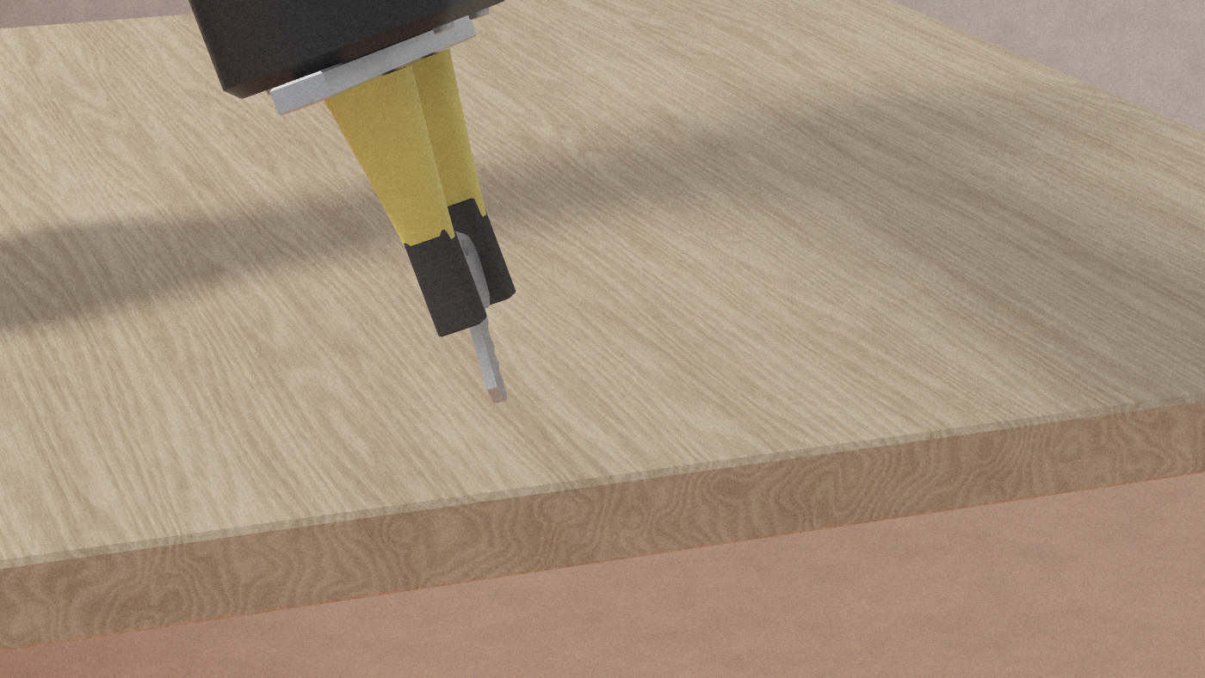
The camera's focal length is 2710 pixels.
In this picture, how far from the camera is pixel <662, 610>? A rough figure will do. Answer: approximately 273 cm
Is pixel <441, 294> less than 30 cm away from where the picture was taken? Reply YES or NO. Answer: NO
At what distance from the camera does pixel <237, 163> appear? A rough figure will do. Answer: approximately 122 cm
Give me the depth of pixel <467, 175>. A rough figure will do. Answer: approximately 64 cm
Depth estimate for pixel <58, 217>, please. A rough figure will do. Answer: approximately 114 cm
depth from camera for pixel <1018, 476>
A rough figure will do. Answer: approximately 90 cm
